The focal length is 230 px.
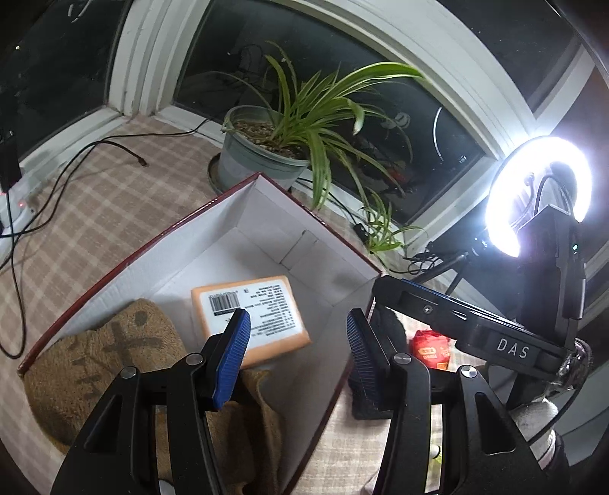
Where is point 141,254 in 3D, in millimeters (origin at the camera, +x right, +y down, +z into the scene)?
(-114, 0, 142)

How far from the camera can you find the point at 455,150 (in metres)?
0.355

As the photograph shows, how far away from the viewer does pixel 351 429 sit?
0.757 ft

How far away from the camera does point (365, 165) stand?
17.02 inches

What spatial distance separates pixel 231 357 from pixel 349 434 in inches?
9.63

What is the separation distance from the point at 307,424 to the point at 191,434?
0.132 metres

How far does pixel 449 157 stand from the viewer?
37.2 centimetres

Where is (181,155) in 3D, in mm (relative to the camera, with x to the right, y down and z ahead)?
(-203, -170, 343)

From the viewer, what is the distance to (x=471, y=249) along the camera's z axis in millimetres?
359

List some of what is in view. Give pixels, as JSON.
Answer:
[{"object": "brown towel", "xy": [99, 366]}]

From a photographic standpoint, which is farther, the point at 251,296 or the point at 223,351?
the point at 251,296

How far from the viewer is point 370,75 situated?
17.2 cm

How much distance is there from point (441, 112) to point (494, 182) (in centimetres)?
16.0

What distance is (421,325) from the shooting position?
41.4cm

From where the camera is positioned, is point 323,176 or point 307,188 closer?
point 323,176

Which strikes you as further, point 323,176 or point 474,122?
point 474,122

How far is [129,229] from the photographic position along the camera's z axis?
0.236m

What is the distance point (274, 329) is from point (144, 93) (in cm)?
49.4
